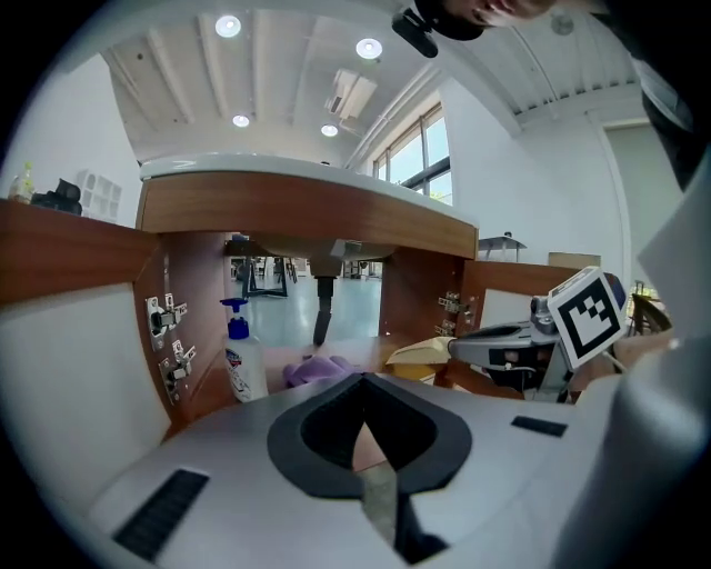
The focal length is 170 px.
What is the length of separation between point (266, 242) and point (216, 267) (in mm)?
201

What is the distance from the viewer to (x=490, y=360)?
150 mm

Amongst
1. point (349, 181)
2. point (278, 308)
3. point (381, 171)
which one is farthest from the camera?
point (381, 171)

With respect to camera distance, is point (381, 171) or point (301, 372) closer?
point (301, 372)

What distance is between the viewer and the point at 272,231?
17.1cm

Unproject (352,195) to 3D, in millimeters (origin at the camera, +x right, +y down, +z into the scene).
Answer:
(-7, -123, 202)

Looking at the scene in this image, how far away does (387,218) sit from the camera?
0.225 metres

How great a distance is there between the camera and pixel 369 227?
216mm

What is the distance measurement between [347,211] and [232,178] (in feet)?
0.469

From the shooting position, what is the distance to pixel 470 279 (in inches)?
12.14

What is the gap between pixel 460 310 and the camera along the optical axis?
328mm

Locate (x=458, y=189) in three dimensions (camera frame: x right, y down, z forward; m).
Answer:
(1.668, -1.654, 2.303)

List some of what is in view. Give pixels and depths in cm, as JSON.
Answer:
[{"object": "dark drain pipe", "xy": [323, 311], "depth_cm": 39.7}, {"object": "crumpled purple cloth", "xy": [317, 369], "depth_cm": 27.4}]

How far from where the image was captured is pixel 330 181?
0.188 m

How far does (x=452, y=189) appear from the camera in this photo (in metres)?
2.409

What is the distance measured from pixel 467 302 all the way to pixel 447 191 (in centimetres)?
359.3

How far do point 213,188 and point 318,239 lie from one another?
178mm

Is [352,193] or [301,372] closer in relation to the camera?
[352,193]
